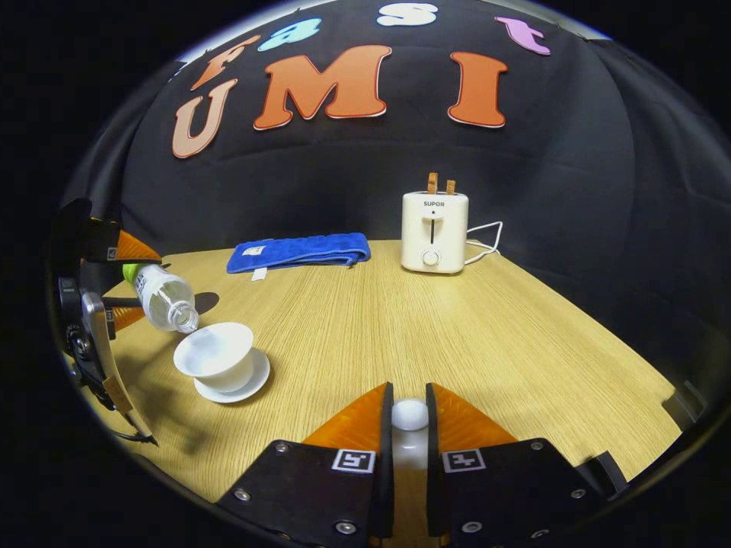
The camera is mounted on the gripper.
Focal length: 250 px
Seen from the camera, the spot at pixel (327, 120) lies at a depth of 50 centimeters.
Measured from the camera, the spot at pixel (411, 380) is 19 centimeters away.
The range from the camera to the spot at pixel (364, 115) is 49 centimeters.
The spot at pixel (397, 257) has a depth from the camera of 55 centimeters.
